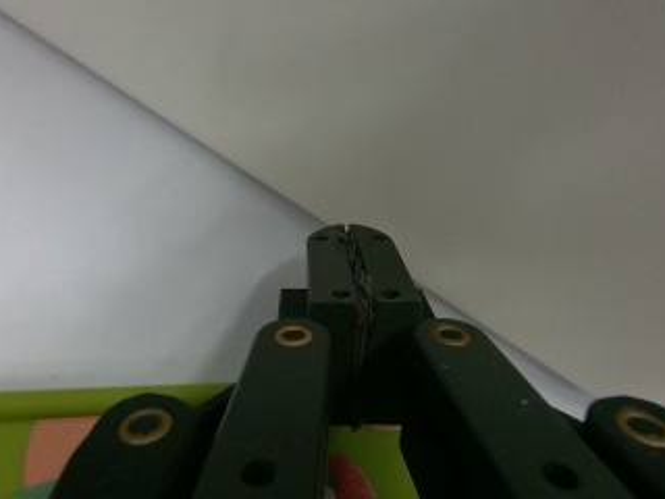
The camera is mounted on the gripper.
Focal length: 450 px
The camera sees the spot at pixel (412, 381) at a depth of 7cm.
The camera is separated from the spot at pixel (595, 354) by 9cm.
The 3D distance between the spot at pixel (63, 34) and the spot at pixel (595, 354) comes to 17cm.
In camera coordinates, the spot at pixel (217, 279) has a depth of 12cm.
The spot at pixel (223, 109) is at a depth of 12cm.
